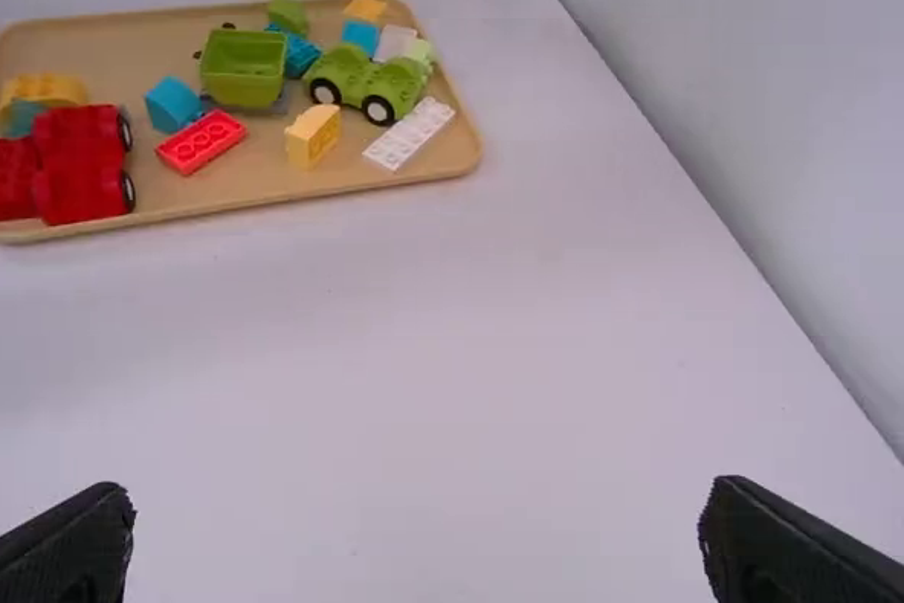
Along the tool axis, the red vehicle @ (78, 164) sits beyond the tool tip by 33.8 cm.
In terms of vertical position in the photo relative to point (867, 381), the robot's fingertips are further down.
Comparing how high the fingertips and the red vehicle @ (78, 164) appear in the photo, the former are lower.
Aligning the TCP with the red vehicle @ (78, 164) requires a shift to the left.
